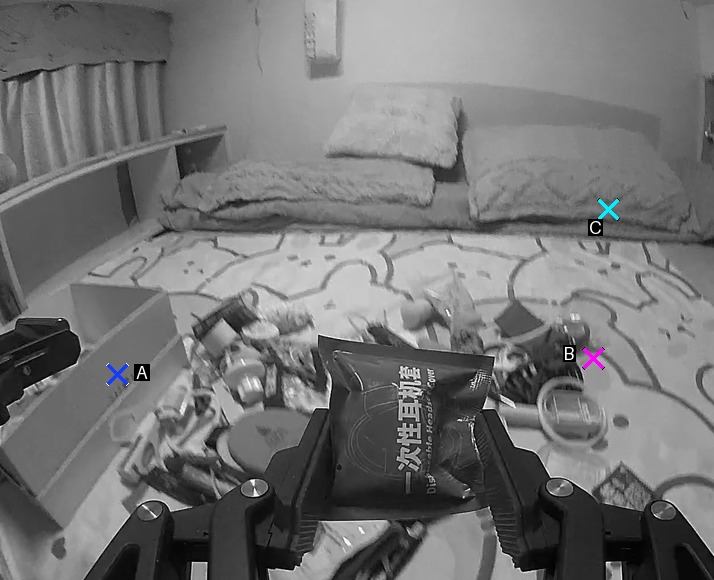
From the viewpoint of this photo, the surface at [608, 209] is 76 centimetres away.
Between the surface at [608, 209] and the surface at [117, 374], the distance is 105 centimetres.
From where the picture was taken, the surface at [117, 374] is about 35 centimetres away.
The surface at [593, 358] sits 40 centimetres from the camera.
